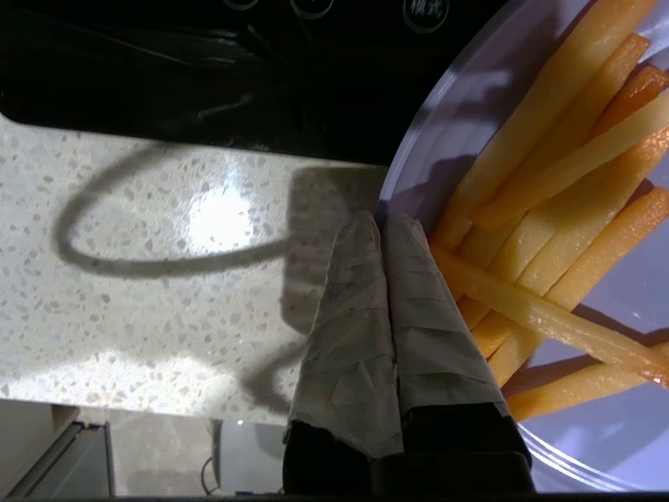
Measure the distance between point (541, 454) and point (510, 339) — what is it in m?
0.055

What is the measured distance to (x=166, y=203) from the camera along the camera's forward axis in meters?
0.145

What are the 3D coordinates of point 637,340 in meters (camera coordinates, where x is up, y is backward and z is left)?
(-0.030, -0.152, -0.103)

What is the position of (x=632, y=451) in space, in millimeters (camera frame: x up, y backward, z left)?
(-75, -166, -111)

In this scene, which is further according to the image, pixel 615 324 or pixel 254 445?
pixel 254 445

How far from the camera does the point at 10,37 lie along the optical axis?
0.412ft

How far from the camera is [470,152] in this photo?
134 millimetres

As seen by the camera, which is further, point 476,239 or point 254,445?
point 254,445

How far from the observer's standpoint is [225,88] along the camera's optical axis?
130 mm

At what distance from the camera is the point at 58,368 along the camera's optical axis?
163mm

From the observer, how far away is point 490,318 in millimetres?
142

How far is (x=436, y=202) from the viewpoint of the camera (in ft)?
0.454

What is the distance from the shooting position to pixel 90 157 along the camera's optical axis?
14.1 centimetres

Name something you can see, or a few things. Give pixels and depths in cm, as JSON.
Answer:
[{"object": "fries", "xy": [557, 210], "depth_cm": 13.2}]

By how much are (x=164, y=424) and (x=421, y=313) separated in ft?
4.103

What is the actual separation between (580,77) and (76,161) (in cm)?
14.9

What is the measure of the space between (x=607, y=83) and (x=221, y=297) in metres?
0.131
